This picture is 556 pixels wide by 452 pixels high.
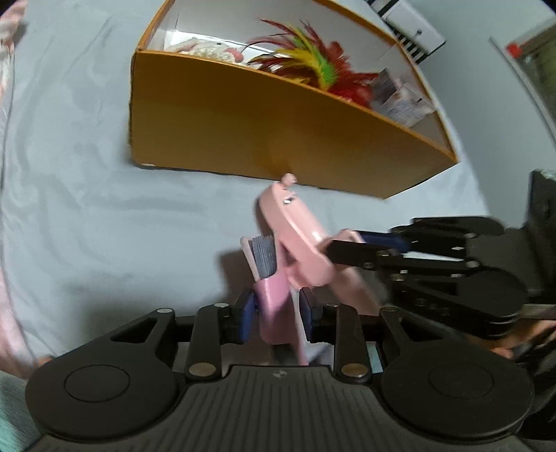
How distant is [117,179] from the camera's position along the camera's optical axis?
0.174m

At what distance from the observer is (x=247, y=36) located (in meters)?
0.264

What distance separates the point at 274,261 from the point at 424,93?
0.268 m

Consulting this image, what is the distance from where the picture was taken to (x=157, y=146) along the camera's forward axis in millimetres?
161

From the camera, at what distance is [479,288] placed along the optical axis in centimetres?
10.6

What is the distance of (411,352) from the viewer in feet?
0.203

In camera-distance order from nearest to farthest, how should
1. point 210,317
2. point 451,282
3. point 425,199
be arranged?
point 210,317
point 451,282
point 425,199

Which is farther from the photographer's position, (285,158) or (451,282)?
(285,158)

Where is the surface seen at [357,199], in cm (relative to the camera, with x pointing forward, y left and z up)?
(29.3, -8.8, 4.0)

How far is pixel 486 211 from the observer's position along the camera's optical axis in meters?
0.567

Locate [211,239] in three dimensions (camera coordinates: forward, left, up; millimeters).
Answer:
(201, 56, -5)

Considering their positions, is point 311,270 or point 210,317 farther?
point 311,270

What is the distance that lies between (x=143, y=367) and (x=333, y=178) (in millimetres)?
223

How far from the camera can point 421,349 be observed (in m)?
0.062

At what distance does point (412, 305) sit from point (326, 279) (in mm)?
79

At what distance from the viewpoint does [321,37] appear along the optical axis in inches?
10.67

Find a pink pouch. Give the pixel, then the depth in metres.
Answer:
(275, 299), 0.137 metres

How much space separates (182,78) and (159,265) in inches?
5.09
